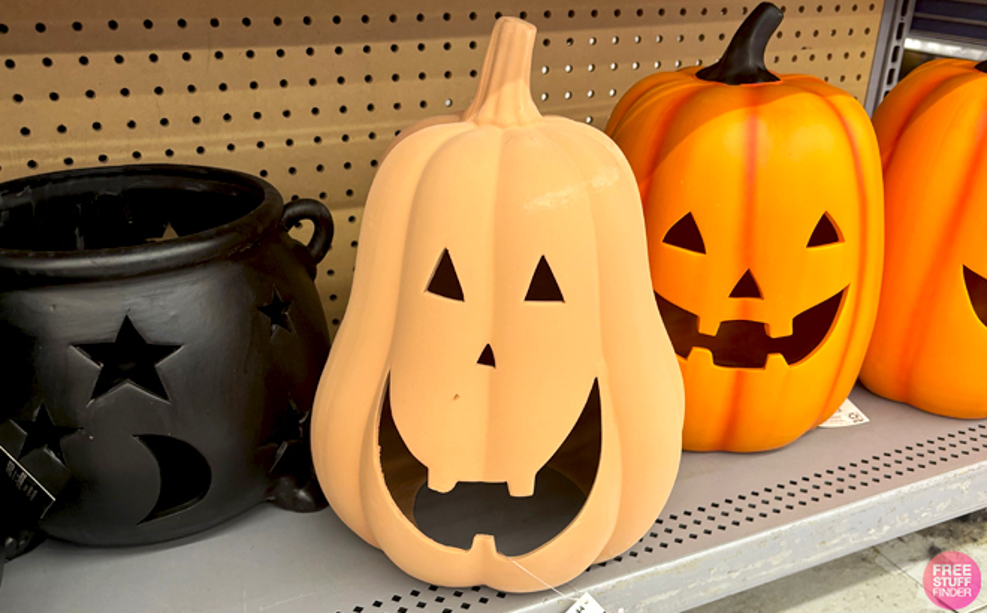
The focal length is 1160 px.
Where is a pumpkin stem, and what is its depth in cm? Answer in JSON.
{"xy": [506, 78], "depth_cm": 75.2}
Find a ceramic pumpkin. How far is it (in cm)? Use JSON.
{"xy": [501, 341], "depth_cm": 72.7}
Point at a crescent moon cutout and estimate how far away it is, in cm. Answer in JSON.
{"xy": [177, 474], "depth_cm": 83.1}
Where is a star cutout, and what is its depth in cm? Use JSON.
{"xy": [127, 362], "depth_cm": 77.3}
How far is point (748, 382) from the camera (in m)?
0.89
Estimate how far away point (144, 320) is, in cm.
74.3
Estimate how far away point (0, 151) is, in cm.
89.2
